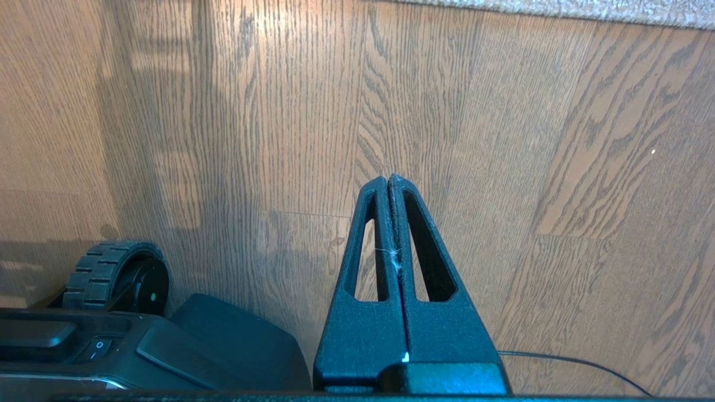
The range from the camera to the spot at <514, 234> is 19.6 inches.
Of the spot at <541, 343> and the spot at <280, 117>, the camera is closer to the spot at <280, 117>.
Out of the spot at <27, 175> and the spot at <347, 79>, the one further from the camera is the spot at <27, 175>.
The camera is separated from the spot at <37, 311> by 14.1 inches.
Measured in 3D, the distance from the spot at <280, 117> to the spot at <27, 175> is 14.4 inches.
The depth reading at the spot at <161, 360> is 13.0 inches.
